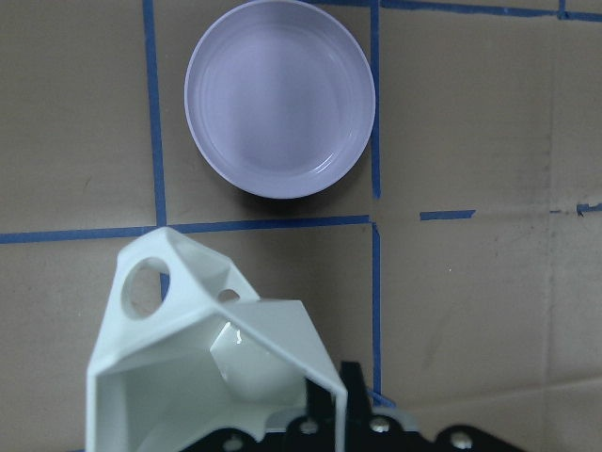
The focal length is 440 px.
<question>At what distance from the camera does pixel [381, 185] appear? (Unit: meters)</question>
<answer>0.518</answer>
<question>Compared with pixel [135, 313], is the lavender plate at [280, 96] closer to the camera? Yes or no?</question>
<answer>No.</answer>
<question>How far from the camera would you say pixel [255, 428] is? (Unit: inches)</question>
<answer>6.9</answer>
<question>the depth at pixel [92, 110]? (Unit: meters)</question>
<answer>0.422</answer>
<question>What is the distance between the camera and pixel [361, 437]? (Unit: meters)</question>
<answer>0.110</answer>
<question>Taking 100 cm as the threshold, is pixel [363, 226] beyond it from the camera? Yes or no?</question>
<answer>No.</answer>
